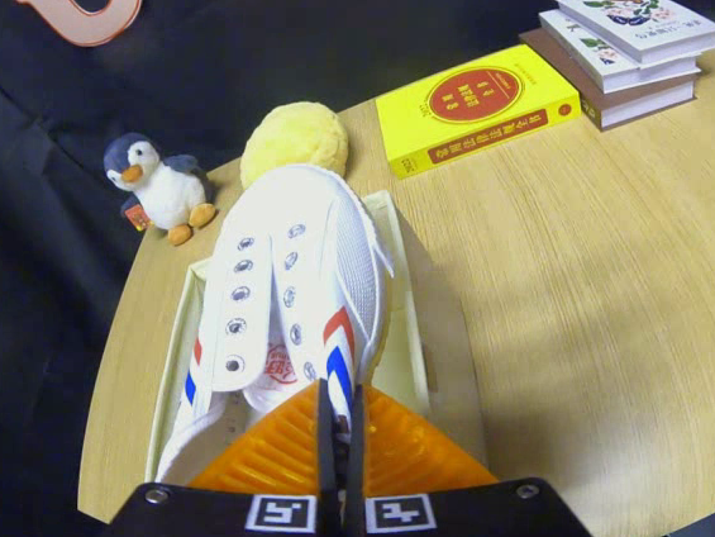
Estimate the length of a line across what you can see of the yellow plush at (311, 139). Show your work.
True size ≈ 14.9 cm
Opposite edges: (244, 149), (349, 135)
Size in pixels = √((349 - 244)² + (149 - 135)²) = 106 px
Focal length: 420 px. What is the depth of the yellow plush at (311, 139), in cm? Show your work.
Depth = focal length × true size / size in pixels = 420 × 14.9 / 106 = 59.0 cm
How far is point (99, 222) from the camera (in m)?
1.018
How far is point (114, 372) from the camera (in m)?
0.535
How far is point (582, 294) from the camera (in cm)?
32.4
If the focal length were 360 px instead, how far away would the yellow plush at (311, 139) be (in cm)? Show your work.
Depth = focal length × true size / size in pixels = 360 × 14.9 / 106 = 50.6 cm
